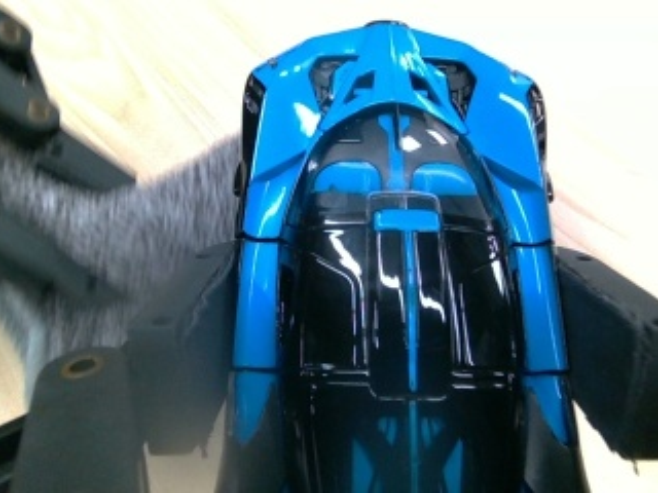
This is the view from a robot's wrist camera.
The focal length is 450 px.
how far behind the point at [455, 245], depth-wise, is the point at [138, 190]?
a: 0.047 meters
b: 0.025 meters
a: 0.047 meters
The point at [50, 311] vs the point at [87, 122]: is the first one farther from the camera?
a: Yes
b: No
b: No
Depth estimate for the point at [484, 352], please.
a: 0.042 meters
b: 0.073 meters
b: 0.073 meters
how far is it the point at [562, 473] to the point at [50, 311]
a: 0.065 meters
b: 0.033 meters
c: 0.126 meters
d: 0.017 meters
c: 0.126 meters
